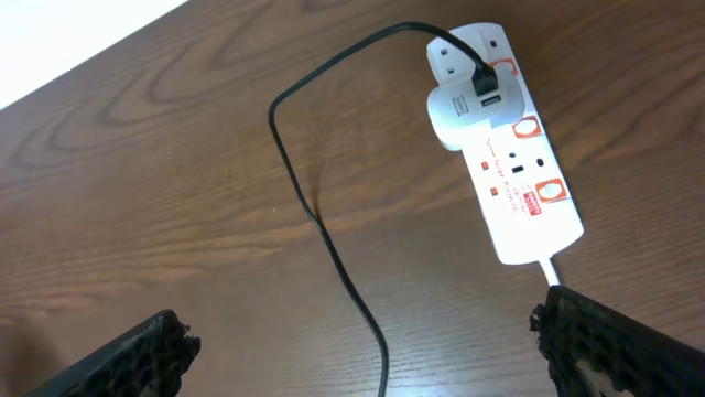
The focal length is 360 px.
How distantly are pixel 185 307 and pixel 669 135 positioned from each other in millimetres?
484

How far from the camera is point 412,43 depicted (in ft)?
1.15

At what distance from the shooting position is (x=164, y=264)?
424mm

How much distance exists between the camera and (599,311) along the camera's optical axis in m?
0.07

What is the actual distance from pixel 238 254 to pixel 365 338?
163 millimetres

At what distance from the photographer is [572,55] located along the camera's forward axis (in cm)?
30.1

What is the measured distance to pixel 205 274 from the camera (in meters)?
0.40

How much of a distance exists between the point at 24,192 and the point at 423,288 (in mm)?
596

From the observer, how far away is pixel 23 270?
0.51 meters

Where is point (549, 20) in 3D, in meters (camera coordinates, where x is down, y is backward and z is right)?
(-0.154, -0.310, 0.175)

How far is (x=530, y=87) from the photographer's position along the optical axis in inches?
12.18

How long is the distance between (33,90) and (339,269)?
1.869 ft

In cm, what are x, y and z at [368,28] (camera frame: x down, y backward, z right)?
(-17.4, -36.7, 2.0)

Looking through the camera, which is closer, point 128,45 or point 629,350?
point 629,350

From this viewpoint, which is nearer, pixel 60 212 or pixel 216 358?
pixel 216 358

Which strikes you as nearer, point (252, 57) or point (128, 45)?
point (252, 57)

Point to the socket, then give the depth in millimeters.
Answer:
[518,193], 279 millimeters

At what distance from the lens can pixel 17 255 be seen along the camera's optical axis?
51.8 centimetres
